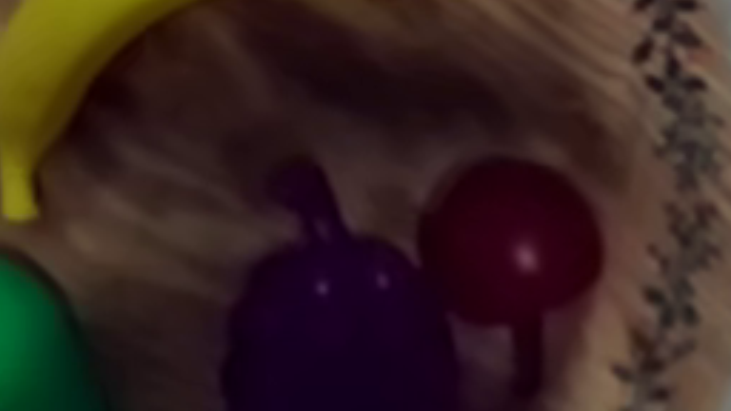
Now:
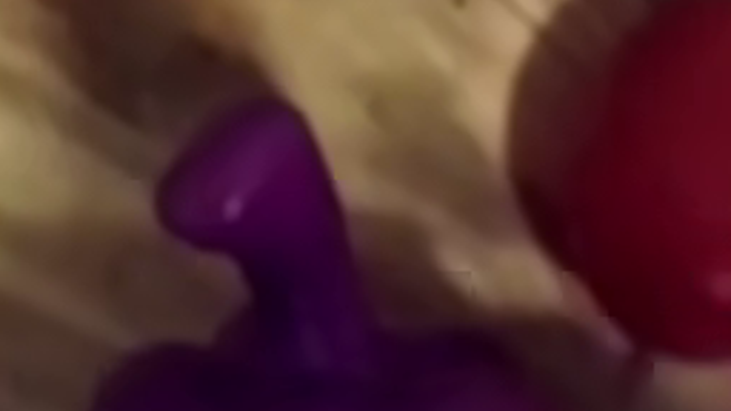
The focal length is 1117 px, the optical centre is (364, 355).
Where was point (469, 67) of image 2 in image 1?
[414, 179]
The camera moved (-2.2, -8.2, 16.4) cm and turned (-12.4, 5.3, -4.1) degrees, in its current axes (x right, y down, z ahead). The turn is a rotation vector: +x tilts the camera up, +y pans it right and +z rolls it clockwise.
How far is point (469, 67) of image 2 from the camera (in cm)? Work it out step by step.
Match in image 1: (414, 179)
Lens distortion: too large to triangulate
Depth by eye: about 14.1 cm
